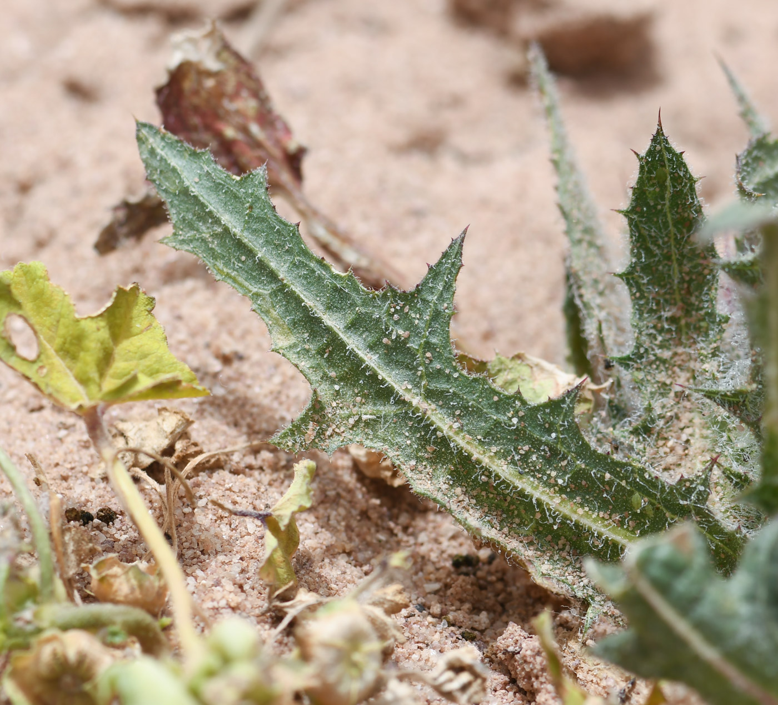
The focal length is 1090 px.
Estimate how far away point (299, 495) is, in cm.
10.6
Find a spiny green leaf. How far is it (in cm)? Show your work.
Location: (418, 384)
Endpoints: (138, 137), (731, 561)
Size in pixels = √((731 − 138)² + (561 − 137)²) = 729 px
Physical size ≈ 7.8 cm
Depth = focal length × physical size / size in pixels = 1090 × 7.8 / 729 = 11.7 cm
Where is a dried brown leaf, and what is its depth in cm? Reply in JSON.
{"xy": [151, 435], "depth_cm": 11.7}
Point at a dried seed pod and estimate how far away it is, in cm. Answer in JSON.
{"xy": [59, 668], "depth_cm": 8.9}
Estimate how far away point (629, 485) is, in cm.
11.2
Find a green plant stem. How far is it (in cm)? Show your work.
Location: (147, 535)
Endpoints: (91, 409), (200, 650)
Size in pixels = √((200 − 91)² + (650 − 409)²) = 265 px
Physical size ≈ 2.3 cm
Depth = focal length × physical size / size in pixels = 1090 × 2.3 / 265 = 9.5 cm
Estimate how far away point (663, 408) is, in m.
0.12
